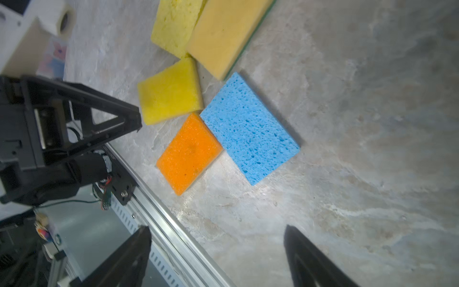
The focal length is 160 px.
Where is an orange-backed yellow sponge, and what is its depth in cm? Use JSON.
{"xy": [195, 147], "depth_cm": 23.9}
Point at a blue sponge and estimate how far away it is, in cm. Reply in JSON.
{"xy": [259, 145], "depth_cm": 20.2}
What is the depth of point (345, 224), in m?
0.183
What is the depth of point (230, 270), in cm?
26.3
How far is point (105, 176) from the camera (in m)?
0.362
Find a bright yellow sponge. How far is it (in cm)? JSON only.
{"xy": [169, 92], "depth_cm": 24.7}
